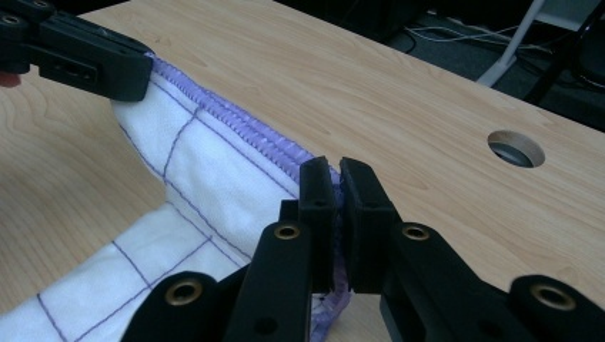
Going straight from the cloth at 207,177 to the surface at 62,114 covers 27.4 cm.
Subtracting the depth of the surface at 421,271 from that of the cloth at 207,177 gives 5.3 cm.
Measured in 3D, the distance from the surface at 421,271 to the surface at 247,104 is 28.1 cm.
The surface at 515,79 sits 150.1 cm from the camera.
